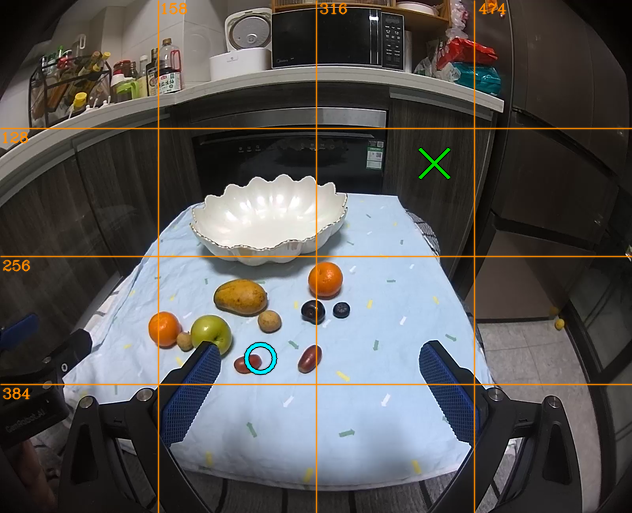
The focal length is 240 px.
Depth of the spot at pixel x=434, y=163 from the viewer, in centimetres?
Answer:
59.4 cm.
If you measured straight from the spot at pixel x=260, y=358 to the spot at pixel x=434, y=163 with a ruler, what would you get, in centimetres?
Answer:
66.1 cm.
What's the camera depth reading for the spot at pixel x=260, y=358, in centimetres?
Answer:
25.4 cm.
